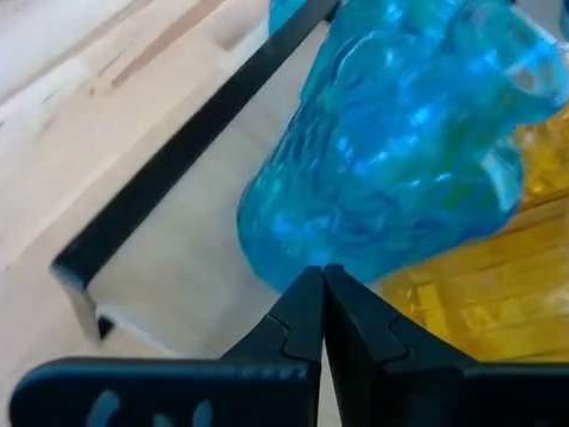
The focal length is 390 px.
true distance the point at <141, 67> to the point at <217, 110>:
9.8 in
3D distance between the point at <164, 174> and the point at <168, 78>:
10.3 in
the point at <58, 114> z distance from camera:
11.8 in
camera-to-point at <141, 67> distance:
13.6 in
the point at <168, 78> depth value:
13.8 in
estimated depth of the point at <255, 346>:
2.4 in
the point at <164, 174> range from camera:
4.8 in
